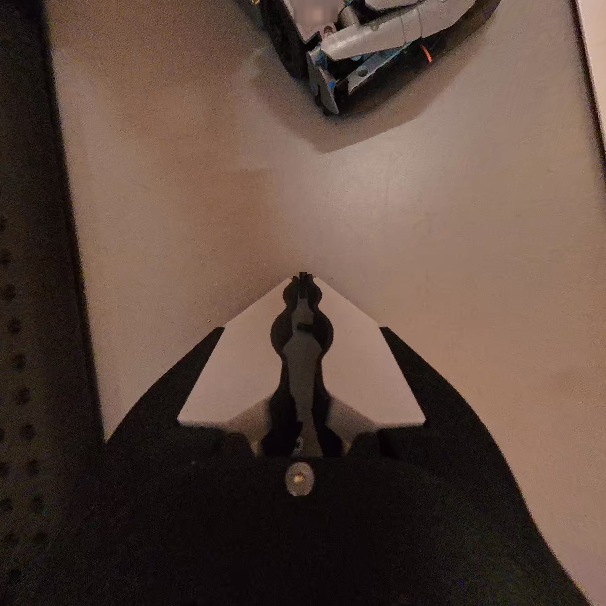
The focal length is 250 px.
Which is more close to camera, the spot at pixel column 455, row 289 or the spot at pixel column 116, row 353? The spot at pixel column 455, row 289 is nearer.
Which is more close to camera, the spot at pixel column 555, row 95 or the spot at pixel column 427, row 383? The spot at pixel column 427, row 383 is nearer.
Depth estimate for the spot at pixel column 20, row 407, please. Roughly is fine. Somewhere near 16 centimetres.
what is distance of the spot at pixel column 228, row 73 to the camera
Roughly is fine. Close to 17 centimetres.
What's the depth to the spot at pixel column 144, row 289? Roughly is fine. The spot at pixel column 144, row 289 sits about 17 centimetres away.
How far do you reckon the spot at pixel column 144, row 289 is from the spot at pixel column 20, row 407? Roughly is fine. Just about 10 centimetres.
